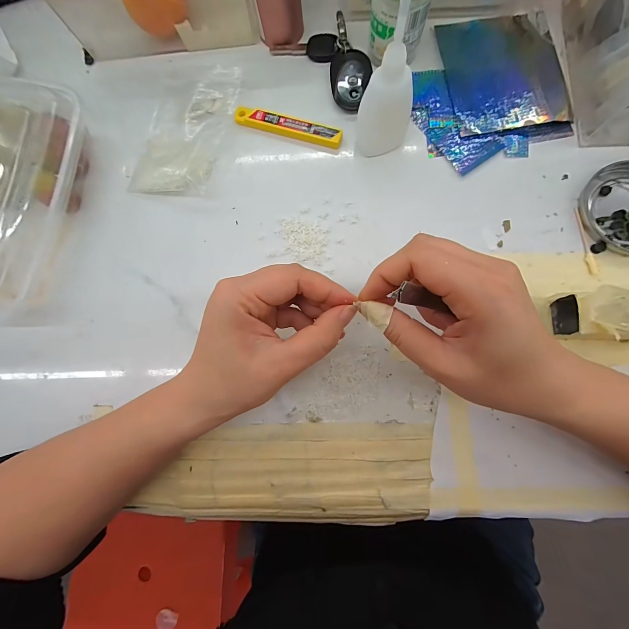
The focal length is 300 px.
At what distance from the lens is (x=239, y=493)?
0.230 meters

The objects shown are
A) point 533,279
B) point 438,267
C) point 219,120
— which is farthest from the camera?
point 219,120

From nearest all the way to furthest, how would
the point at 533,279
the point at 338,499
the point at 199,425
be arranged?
1. the point at 199,425
2. the point at 338,499
3. the point at 533,279

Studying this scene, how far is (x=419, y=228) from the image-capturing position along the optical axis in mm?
259

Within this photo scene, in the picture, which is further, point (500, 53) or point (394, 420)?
point (500, 53)

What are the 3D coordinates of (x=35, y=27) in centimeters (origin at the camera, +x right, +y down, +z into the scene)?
(-33.3, -34.3, 35.8)

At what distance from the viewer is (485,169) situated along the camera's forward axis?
0.865 ft

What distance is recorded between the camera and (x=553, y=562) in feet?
2.739

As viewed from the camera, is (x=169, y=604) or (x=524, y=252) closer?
(x=524, y=252)

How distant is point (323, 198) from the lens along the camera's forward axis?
0.268 m

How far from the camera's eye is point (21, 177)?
0.798ft

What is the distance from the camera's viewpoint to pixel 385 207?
265 mm

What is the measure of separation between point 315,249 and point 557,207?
208 millimetres

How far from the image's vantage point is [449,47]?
28.4 cm

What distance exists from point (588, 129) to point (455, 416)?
0.871ft

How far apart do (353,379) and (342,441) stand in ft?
0.156

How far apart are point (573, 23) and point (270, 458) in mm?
462

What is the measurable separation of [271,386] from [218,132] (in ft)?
0.776

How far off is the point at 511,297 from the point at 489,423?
13.3cm

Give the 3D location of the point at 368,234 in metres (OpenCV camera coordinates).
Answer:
(0.047, -0.070, 0.261)

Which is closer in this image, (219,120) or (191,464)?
(191,464)

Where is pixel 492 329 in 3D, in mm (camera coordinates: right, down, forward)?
(85, 7, 144)

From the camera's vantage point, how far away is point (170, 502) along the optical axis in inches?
9.27
